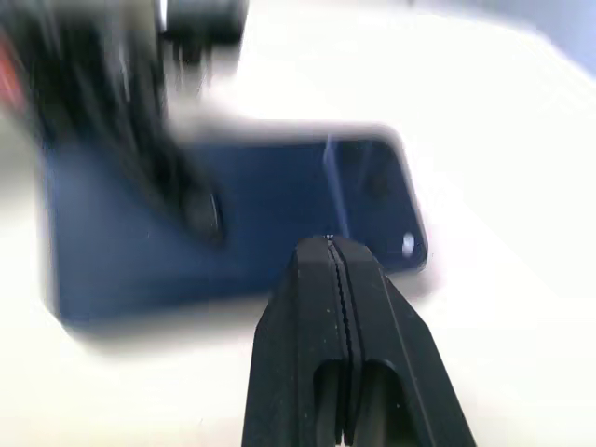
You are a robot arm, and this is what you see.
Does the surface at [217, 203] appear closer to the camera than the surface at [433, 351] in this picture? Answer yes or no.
no
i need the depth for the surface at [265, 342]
approximately 2.4 inches
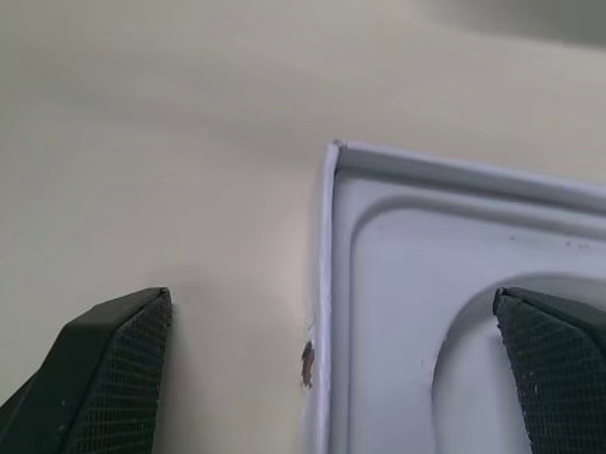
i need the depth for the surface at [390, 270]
approximately 4.0 inches
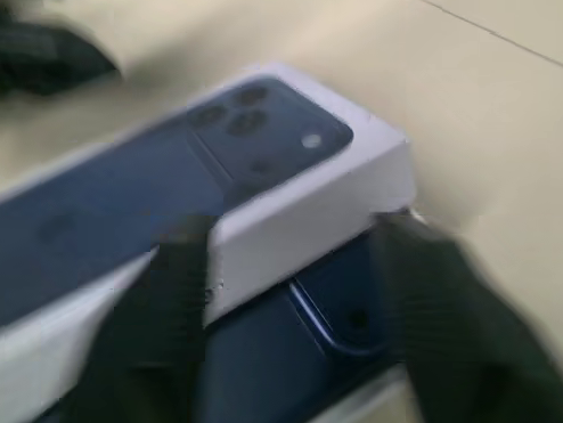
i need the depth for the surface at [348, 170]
approximately 4.6 inches
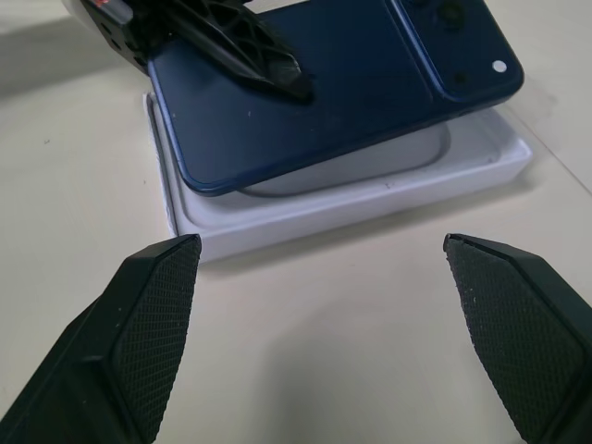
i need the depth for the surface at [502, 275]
approximately 3.0 inches
